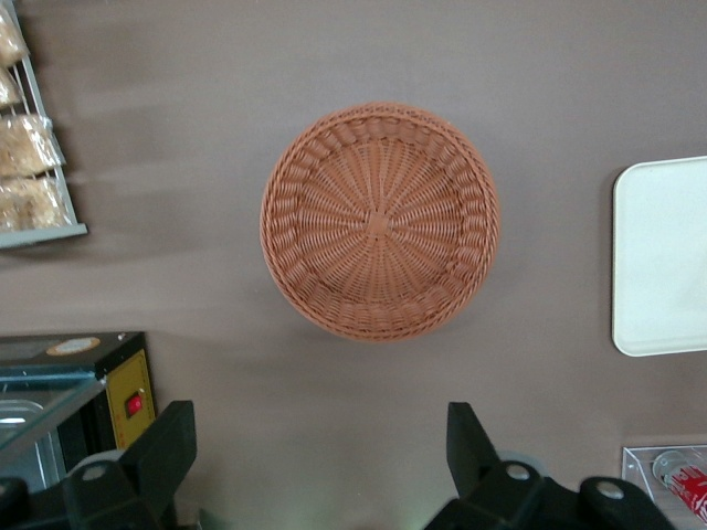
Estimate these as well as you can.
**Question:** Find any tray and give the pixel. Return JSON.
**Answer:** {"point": [663, 254]}

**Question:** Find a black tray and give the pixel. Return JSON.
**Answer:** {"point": null}

